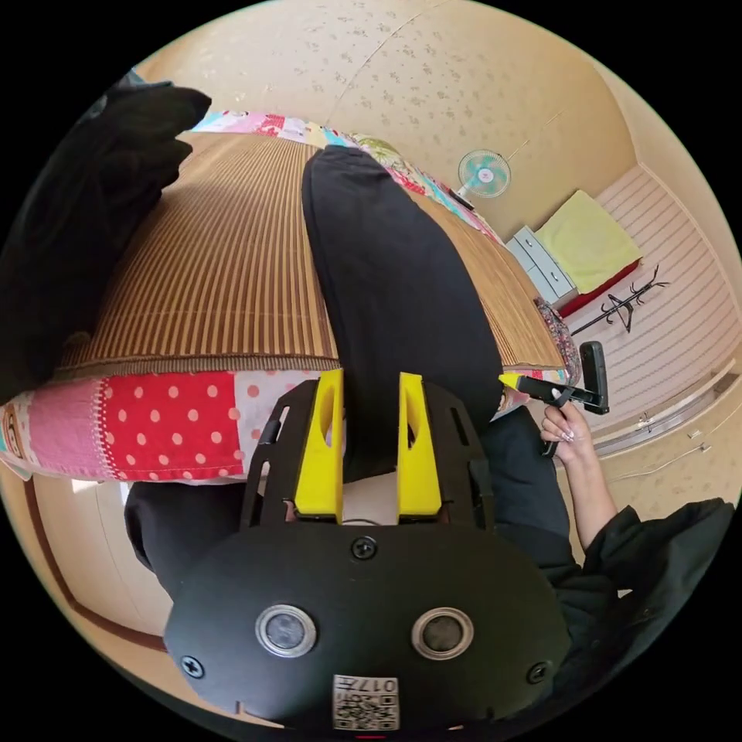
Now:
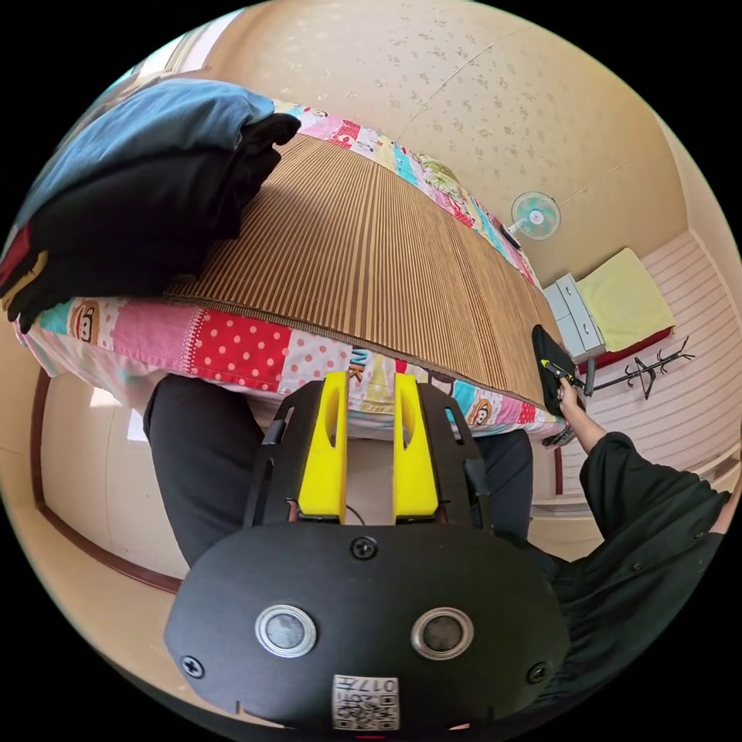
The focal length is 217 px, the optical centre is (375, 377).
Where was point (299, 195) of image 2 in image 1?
[220, 186]
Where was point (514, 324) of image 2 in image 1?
[497, 286]
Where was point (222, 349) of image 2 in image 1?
[141, 438]
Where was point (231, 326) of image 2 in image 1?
[142, 397]
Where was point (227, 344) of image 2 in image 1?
[145, 427]
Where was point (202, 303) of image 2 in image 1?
[101, 370]
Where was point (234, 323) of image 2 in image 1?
[145, 390]
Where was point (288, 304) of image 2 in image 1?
[220, 335]
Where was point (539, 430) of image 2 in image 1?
hidden
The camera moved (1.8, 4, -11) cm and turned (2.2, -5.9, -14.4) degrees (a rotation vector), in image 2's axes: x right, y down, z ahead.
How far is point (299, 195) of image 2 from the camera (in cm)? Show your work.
In image 1: (220, 186)
Lens distortion: too large to triangulate
Estimated depth ≈ 36.4 cm
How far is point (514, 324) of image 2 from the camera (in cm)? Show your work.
In image 1: (497, 286)
Lens distortion: too large to triangulate
Estimated depth ≈ 69.3 cm
